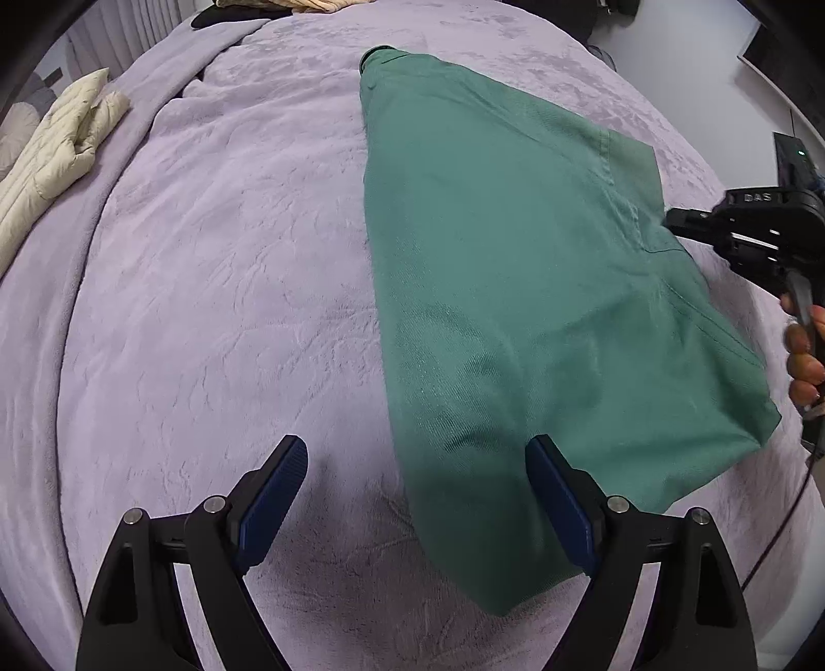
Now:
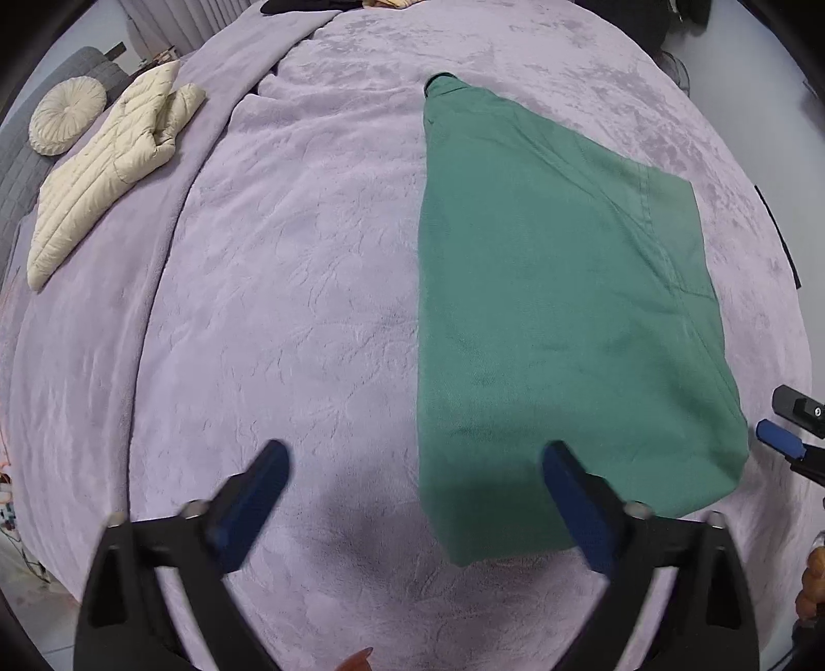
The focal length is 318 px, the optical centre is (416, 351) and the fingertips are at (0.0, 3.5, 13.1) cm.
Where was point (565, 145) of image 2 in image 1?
[521, 107]
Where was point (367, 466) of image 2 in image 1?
[336, 504]
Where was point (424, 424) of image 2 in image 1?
[404, 436]
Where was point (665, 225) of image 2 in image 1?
[628, 186]
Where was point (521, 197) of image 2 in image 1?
[483, 152]
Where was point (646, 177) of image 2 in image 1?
[606, 139]
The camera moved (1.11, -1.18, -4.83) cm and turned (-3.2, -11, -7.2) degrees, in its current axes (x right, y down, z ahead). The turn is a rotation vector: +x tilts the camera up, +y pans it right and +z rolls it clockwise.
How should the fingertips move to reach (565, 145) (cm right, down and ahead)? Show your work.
Same point in image 1: (521, 107)
Lens distortion: too large to triangulate
Depth ≈ 18.0 cm
Right of the camera ≈ 11.1 cm
Down from the camera ≈ -15.3 cm
From the fingertips = (right, down, depth) - fingertips = (11.1, -15.3, 18.0) - (0.0, 3.5, 13.1) = (11.1, -18.8, 4.9) cm
Between the fingers? no
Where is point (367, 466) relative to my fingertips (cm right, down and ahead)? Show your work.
Same point in image 1: (336, 504)
Lens distortion: too large to triangulate
Depth ≈ 19.1 cm
Right of the camera ≈ -3.1 cm
Down from the camera ≈ 7.3 cm
From the fingertips = (right, down, depth) - fingertips = (-3.1, 7.3, 19.1) - (0.0, 3.5, 13.1) = (-3.1, 3.8, 6.0) cm
Between the fingers? no
